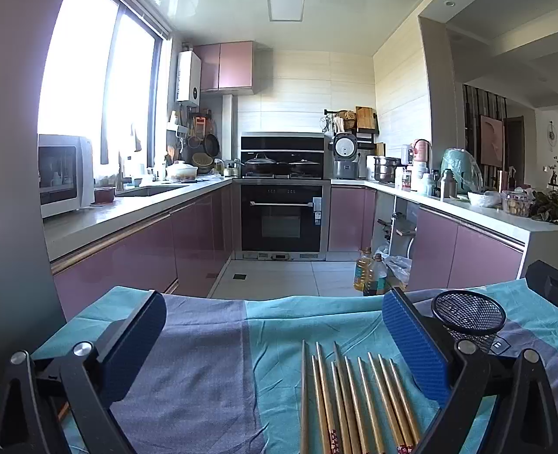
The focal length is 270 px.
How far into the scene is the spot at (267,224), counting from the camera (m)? ~2.5 m
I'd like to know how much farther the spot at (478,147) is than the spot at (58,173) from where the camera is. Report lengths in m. ~2.2 m
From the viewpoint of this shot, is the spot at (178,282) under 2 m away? yes
